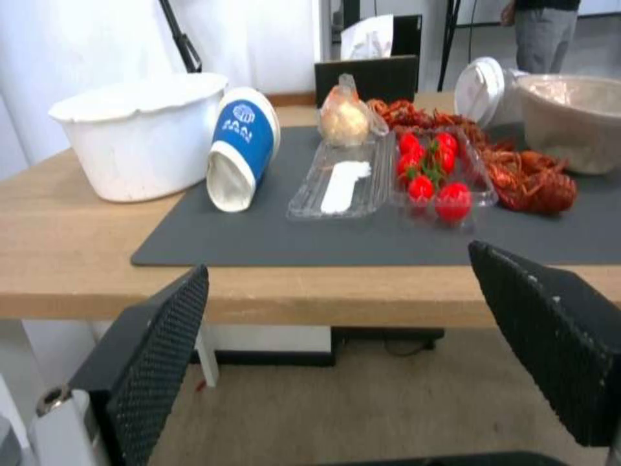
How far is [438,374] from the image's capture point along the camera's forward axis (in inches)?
43.18

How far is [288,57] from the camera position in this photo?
780 mm

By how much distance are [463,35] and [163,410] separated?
2.757 meters

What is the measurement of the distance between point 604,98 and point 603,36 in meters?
2.652

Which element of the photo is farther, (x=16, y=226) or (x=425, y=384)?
(x=425, y=384)

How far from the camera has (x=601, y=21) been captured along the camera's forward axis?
2205 mm

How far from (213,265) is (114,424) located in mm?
244

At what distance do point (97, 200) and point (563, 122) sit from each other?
0.601m

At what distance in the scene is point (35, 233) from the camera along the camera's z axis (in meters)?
0.398

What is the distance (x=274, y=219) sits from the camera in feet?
1.176

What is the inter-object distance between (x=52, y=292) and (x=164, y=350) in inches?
11.94

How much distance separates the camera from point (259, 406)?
3.451 ft

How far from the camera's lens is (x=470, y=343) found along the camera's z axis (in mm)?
1186

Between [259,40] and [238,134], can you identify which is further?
[259,40]

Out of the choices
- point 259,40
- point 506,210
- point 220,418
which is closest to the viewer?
point 506,210

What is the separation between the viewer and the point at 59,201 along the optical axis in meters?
0.468

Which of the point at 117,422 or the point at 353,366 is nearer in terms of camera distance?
the point at 117,422

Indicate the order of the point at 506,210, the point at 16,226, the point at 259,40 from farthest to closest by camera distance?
the point at 259,40
the point at 16,226
the point at 506,210

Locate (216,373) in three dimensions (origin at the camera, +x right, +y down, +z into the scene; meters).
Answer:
(-0.338, 0.372, 1.142)

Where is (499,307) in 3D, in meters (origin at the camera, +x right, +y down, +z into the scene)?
(0.063, 0.018, 0.104)

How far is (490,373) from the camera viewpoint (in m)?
1.091

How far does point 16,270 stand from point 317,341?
889 millimetres

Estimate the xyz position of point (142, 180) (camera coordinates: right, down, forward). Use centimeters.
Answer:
(-22.0, -5.5, 41.5)
